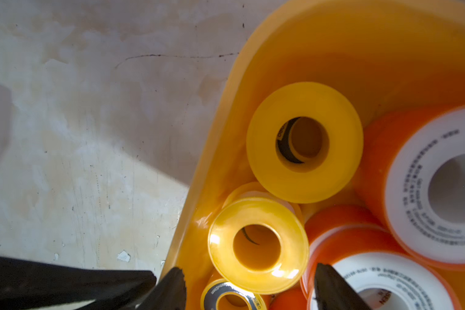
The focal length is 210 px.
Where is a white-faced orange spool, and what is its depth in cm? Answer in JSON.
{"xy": [451, 179], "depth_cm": 10.5}
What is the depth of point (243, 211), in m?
0.12
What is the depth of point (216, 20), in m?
0.15
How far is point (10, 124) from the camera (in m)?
0.19
